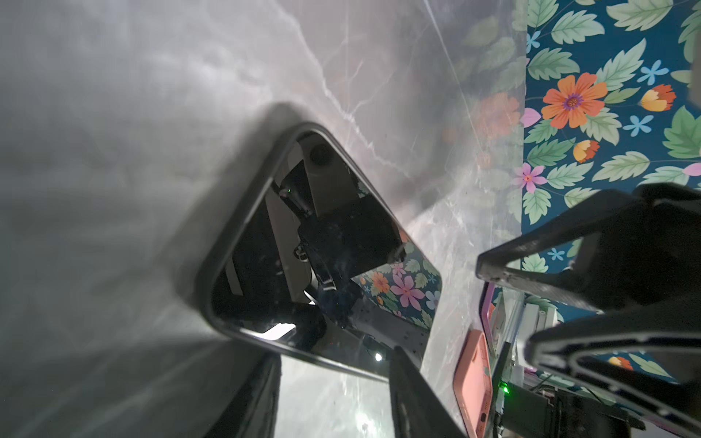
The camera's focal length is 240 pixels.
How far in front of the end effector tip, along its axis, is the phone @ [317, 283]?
~21 mm.

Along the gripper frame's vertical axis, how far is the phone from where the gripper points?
Up: 19 mm.

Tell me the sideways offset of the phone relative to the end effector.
Left: 7 mm.

